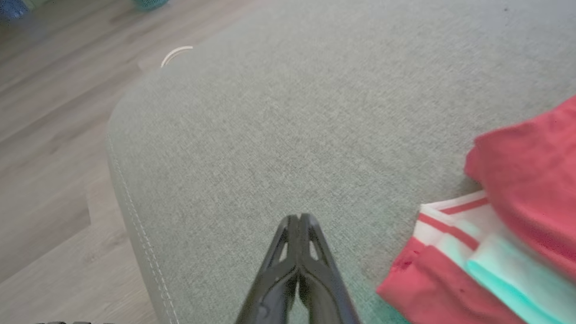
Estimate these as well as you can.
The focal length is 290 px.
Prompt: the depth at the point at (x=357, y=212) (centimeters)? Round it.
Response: 16

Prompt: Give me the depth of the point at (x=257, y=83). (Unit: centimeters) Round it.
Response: 25

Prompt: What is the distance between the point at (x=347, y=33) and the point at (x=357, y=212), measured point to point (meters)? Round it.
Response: 0.19

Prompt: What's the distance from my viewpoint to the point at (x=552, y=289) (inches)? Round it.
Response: 4

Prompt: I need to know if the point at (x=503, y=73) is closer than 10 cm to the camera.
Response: No

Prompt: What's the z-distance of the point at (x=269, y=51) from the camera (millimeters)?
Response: 278

